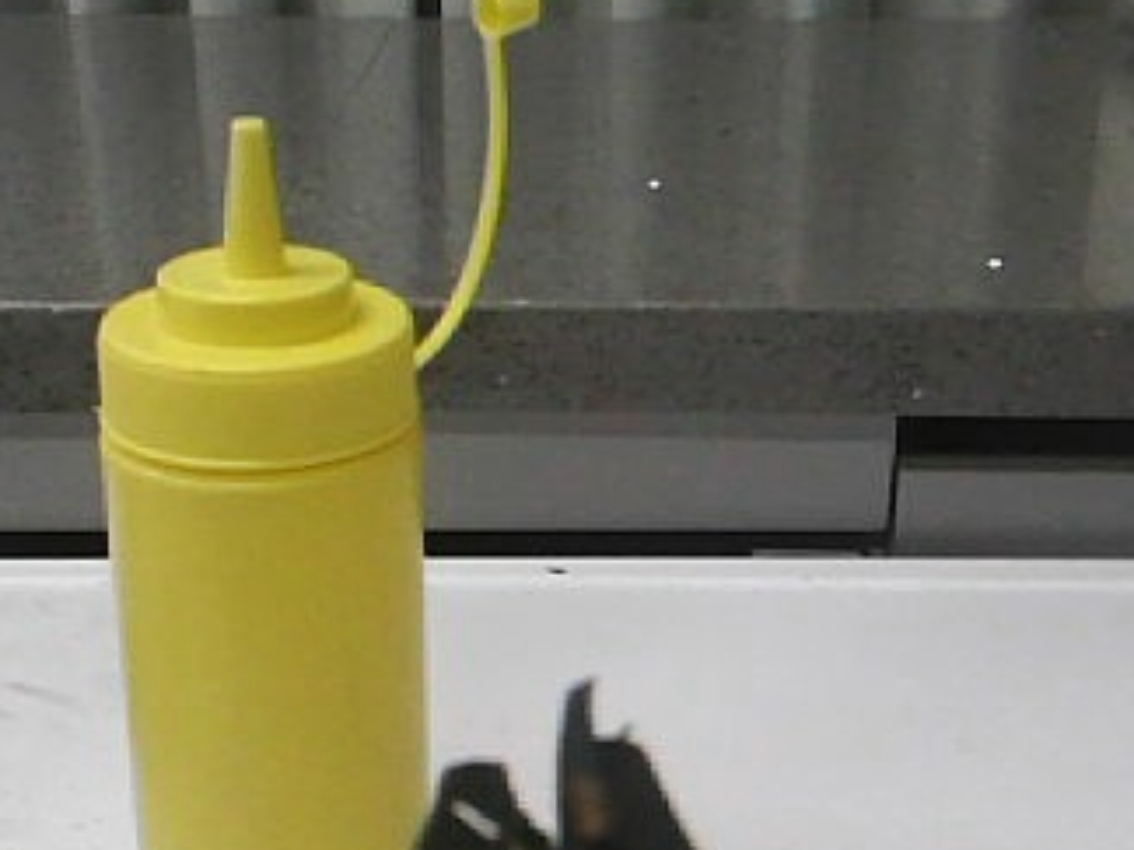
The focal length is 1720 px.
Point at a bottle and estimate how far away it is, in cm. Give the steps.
Pixel: (260, 369)
Opposite edges: (108, 494), (423, 539)
Span in the image = √((423 − 108)² + (539 − 494)²) = 318 px
Real span ≈ 6.2 cm
Depth = focal length × real span ÷ span in the image = 1720 × 6.2 ÷ 318 = 33.5 cm
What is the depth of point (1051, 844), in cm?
44.9
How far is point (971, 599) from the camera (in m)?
0.576
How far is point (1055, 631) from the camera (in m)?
0.555
